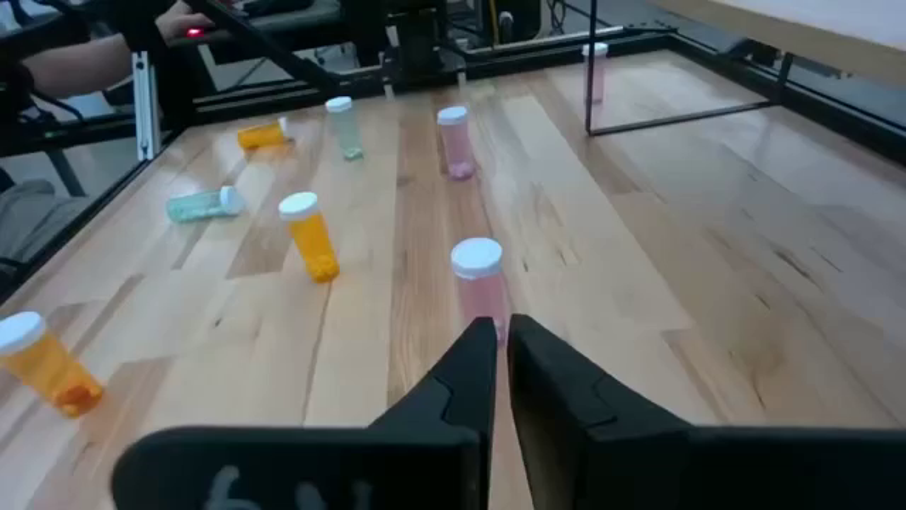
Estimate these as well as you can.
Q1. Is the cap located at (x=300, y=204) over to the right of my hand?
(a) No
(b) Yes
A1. (a)

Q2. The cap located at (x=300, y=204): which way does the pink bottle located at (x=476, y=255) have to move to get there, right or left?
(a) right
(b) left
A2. (b)

